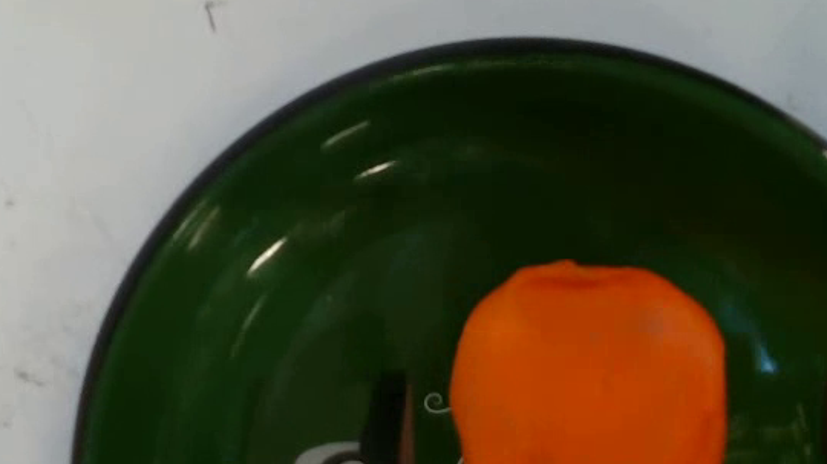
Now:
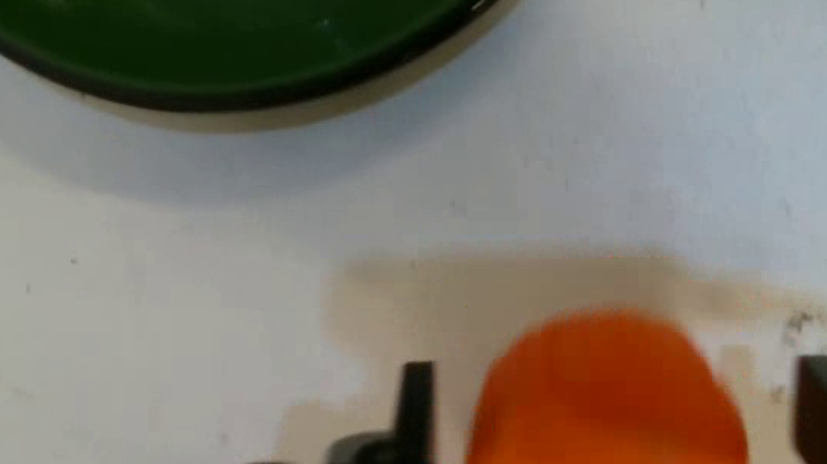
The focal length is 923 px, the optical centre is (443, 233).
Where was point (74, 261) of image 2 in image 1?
out of view
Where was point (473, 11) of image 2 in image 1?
out of view
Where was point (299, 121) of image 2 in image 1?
out of view
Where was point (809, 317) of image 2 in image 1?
out of view
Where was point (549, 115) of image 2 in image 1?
out of view
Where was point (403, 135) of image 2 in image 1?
out of view
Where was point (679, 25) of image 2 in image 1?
out of view
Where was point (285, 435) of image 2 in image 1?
out of view
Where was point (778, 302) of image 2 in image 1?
out of view
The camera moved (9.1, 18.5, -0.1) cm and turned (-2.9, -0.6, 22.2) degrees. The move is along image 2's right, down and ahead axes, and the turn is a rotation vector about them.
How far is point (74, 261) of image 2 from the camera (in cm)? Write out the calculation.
Same point in image 1: out of view, so can't triangulate
Depth by eye ≈ 26.8 cm
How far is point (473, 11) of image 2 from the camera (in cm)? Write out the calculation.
Same point in image 1: out of view, so can't triangulate
Depth by eye ≈ 22.4 cm
